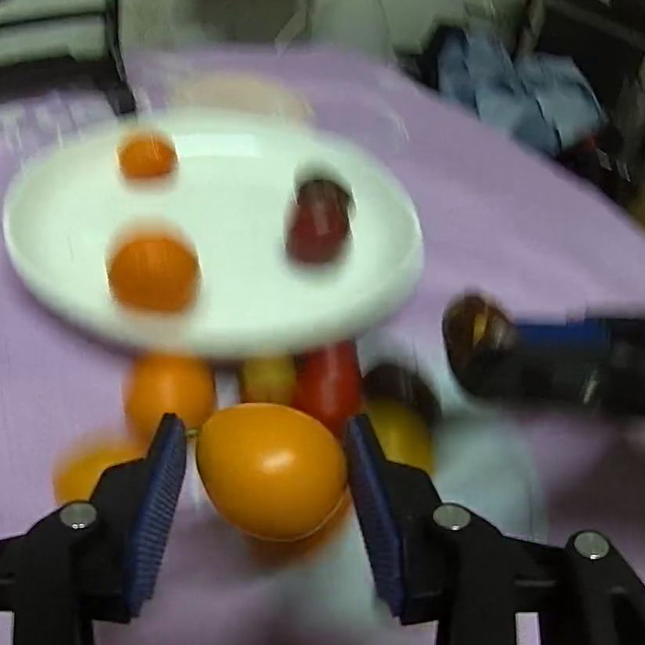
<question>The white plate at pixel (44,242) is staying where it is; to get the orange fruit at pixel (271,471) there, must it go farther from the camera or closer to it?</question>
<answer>farther</answer>
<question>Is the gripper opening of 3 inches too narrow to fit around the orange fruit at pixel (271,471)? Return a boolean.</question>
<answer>false</answer>
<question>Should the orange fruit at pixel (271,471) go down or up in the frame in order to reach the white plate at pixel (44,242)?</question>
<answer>up</answer>
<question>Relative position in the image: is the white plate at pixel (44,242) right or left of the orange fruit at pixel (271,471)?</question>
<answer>left</answer>
